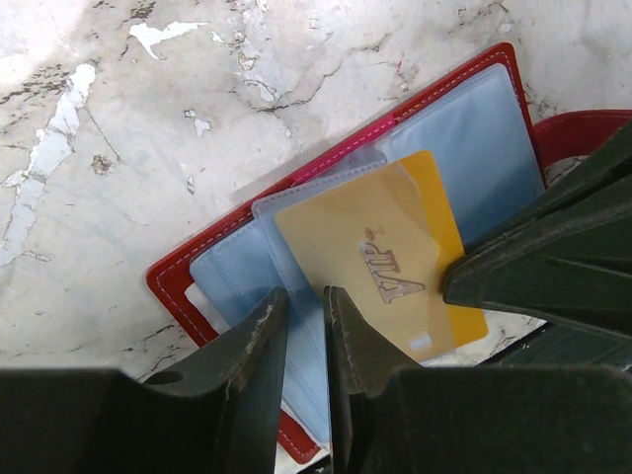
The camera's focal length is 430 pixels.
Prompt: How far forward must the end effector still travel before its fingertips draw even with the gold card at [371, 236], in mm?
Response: 13 millimetres

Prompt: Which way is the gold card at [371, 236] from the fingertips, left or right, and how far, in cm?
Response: Right: 2.2 centimetres

